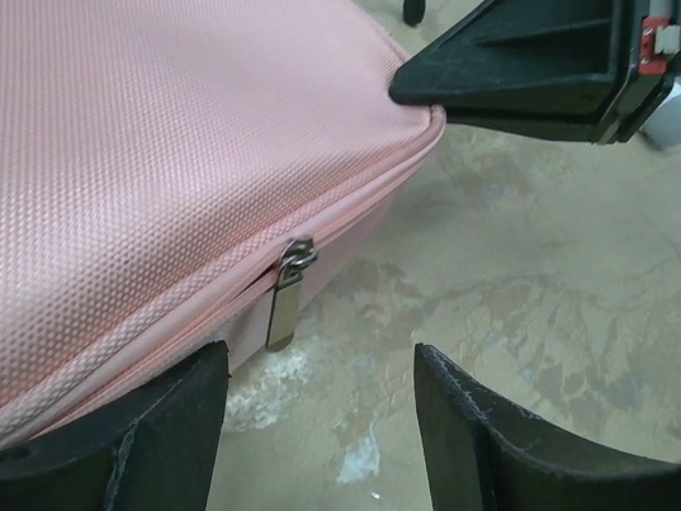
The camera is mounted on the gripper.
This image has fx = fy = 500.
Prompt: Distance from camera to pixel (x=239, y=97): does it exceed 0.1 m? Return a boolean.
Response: True

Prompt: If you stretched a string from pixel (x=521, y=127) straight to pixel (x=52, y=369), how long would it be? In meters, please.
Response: That's roughly 0.190 m.

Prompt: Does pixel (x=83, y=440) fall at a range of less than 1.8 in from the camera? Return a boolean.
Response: False

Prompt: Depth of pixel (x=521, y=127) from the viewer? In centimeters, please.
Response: Estimated at 20.8 cm.

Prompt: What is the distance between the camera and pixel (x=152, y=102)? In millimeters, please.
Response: The depth is 128 mm.

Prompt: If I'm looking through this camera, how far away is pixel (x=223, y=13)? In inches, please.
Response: The camera is 6.5 in from pixel (x=223, y=13).

